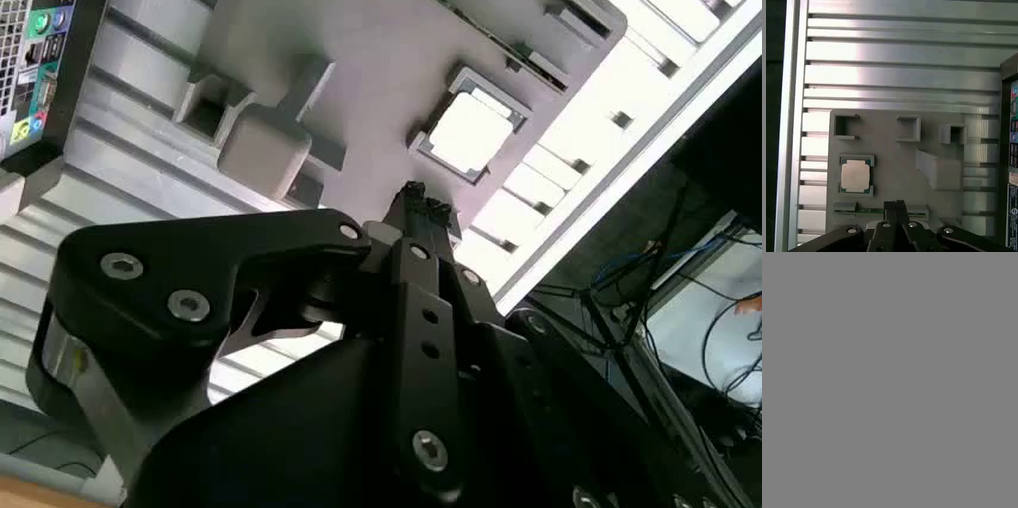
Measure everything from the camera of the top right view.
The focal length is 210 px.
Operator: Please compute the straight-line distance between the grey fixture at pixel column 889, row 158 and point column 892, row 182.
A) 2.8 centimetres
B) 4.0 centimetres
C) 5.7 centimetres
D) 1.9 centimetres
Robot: B)
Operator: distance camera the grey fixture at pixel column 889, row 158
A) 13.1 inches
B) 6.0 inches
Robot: A)
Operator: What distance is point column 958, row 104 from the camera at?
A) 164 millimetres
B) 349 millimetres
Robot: B)
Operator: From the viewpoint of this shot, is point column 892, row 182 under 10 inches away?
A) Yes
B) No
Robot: B)
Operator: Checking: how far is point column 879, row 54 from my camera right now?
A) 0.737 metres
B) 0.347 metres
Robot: B)
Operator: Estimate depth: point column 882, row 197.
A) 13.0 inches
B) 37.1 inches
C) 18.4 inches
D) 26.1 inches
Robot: A)
